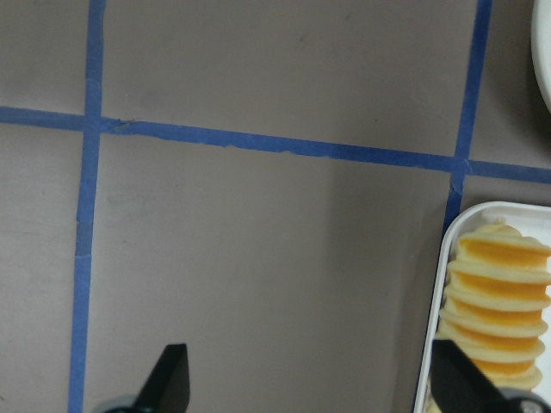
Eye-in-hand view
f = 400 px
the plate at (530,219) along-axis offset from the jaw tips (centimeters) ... 11.4
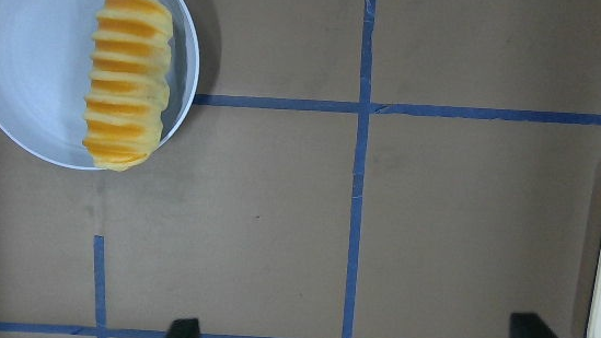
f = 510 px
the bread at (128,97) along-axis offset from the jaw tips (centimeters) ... 26.0
